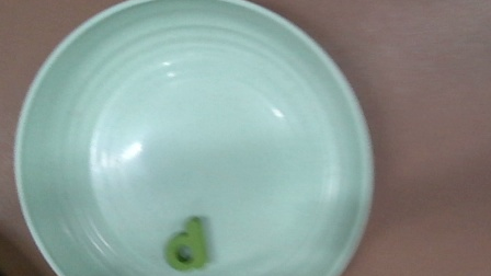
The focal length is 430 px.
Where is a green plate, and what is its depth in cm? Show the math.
Position in the image: (194, 164)
Edges: (15, 166), (372, 166)
Size in the image = 372 - 15 = 357 px
Actual size ≈ 19.7 cm
Distance from the camera = focal length × actual size / size in the image = 430 × 19.7 / 357 = 23.7 cm
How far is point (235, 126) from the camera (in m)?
0.255
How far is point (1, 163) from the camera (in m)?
0.262
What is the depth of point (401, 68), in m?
0.255
